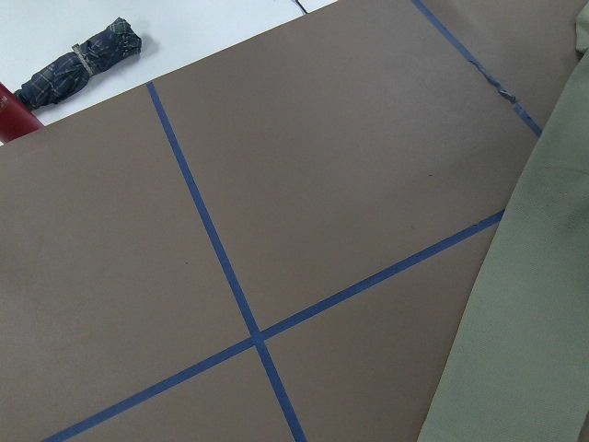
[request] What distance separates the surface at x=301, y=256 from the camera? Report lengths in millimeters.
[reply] 475 mm
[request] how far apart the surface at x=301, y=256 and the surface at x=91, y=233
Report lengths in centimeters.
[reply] 25.6 cm
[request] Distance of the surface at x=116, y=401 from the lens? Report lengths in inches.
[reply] 16.9 in
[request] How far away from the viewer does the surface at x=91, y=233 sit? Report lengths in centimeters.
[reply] 51.5 cm
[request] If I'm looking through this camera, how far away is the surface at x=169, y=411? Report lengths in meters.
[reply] 0.422 m
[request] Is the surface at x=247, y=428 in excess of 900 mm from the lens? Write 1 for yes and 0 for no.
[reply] 0
